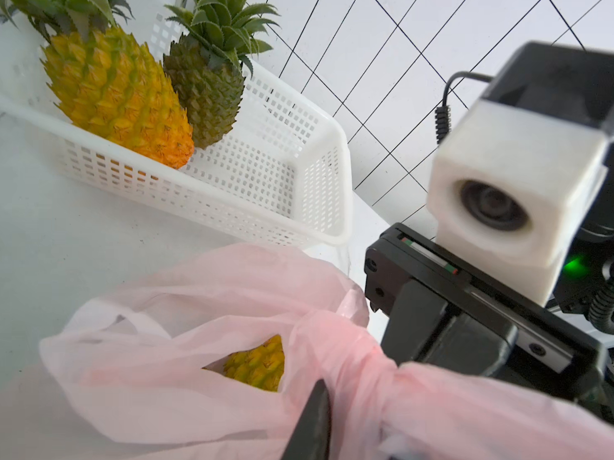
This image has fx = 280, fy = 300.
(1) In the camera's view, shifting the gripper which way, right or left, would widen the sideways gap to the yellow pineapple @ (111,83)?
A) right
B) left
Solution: A
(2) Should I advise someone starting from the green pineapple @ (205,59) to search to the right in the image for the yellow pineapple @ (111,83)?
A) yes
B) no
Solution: B
